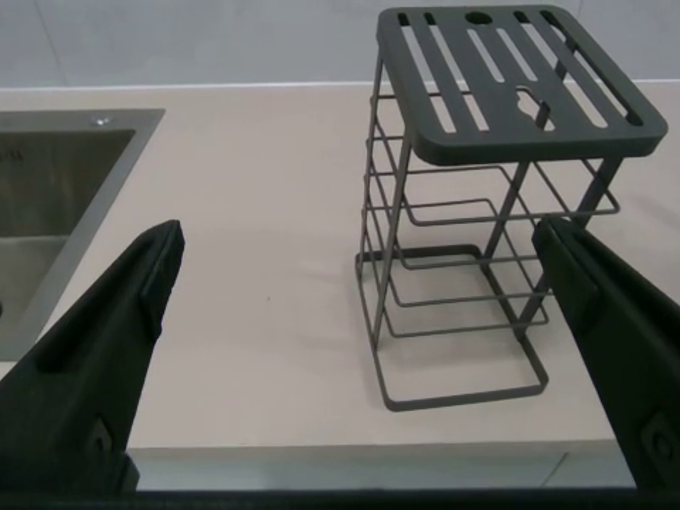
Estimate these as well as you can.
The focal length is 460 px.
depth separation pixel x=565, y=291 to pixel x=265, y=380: 8.7 in.
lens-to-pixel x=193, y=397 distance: 12.8 in.
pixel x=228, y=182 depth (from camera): 20.7 in.
